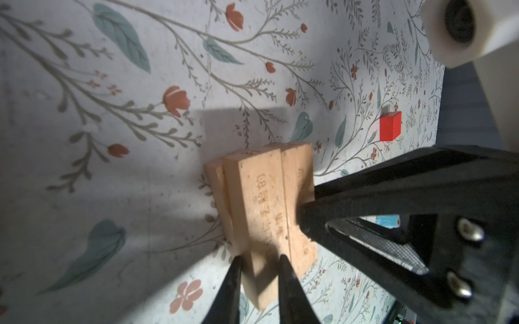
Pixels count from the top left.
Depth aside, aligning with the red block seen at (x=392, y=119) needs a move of 16.7 centimetres right and 3.0 centimetres up.
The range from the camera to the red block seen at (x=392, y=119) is 22.7 centimetres.
